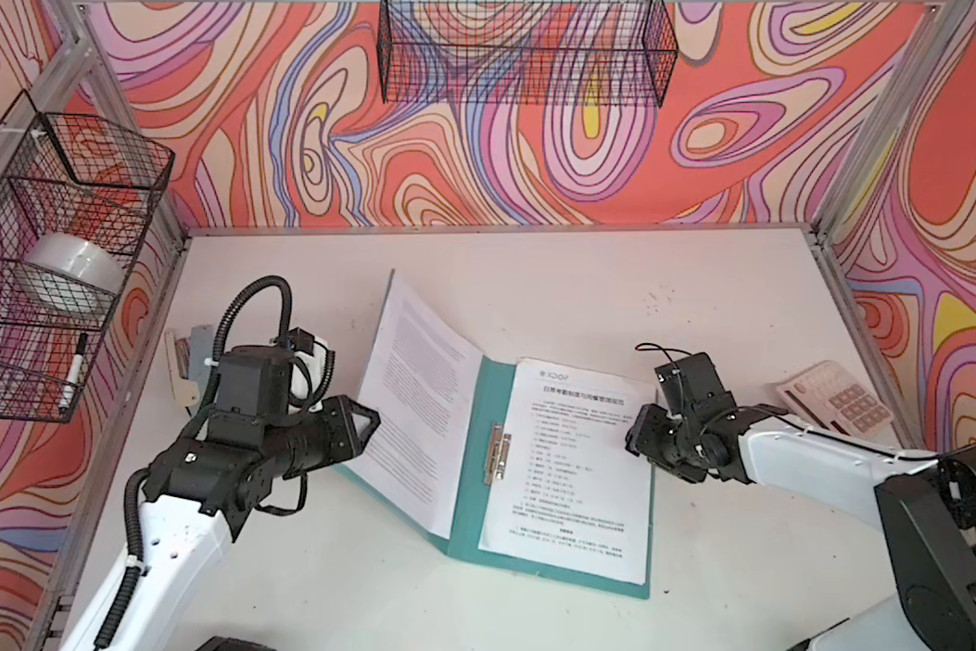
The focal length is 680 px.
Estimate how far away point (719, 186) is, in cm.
122.8
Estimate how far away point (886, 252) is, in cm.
110.8
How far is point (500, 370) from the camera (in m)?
1.033
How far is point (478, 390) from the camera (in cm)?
100.7
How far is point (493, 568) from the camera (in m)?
0.853
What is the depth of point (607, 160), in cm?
117.6
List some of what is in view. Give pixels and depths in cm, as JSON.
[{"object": "white tape roll", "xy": [89, 261], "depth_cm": 77.2}]
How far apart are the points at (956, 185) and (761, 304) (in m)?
0.321
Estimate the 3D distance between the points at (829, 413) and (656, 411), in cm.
29.8
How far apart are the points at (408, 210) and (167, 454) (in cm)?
77.2
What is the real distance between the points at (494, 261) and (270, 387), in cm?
72.4
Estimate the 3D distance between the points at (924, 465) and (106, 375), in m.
1.046
